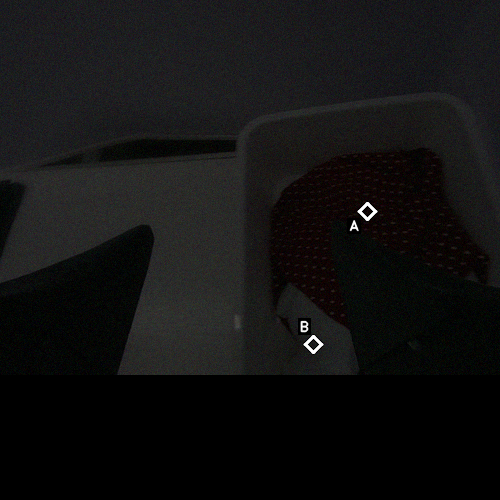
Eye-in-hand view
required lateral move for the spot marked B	right
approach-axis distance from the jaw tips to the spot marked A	17 cm
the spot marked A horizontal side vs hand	right
